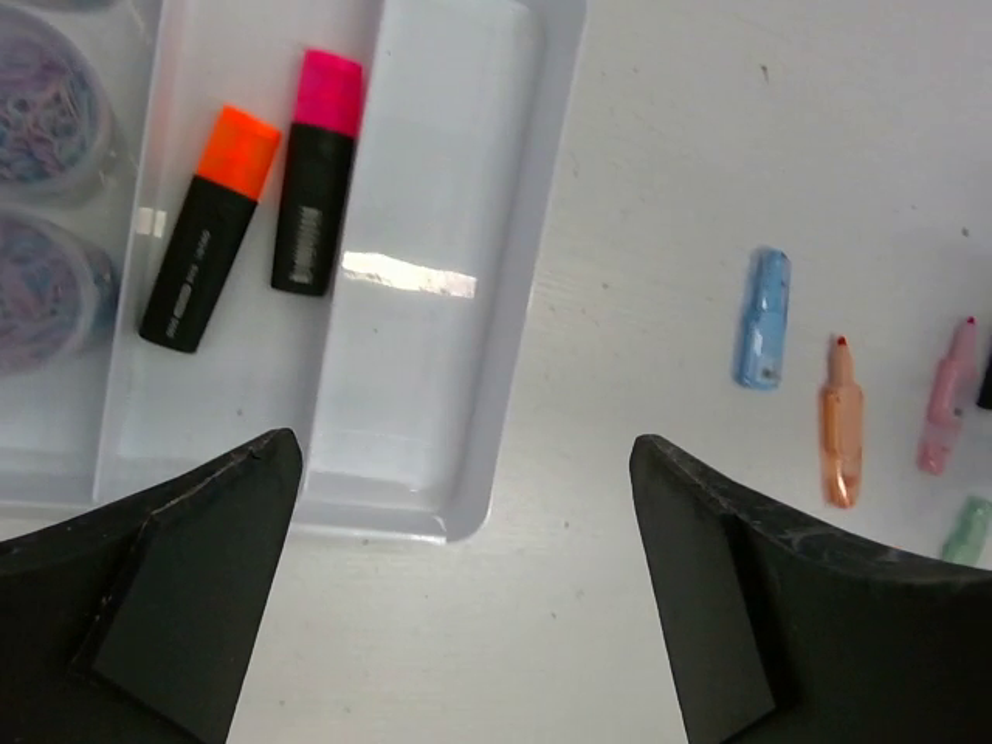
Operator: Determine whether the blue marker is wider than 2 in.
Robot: no
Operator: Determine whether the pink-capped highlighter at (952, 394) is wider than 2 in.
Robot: no
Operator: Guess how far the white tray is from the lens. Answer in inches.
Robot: ~12.0 in
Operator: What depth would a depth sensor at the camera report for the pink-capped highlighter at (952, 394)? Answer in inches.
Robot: ~16.9 in
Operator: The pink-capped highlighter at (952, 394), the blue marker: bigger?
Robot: the pink-capped highlighter
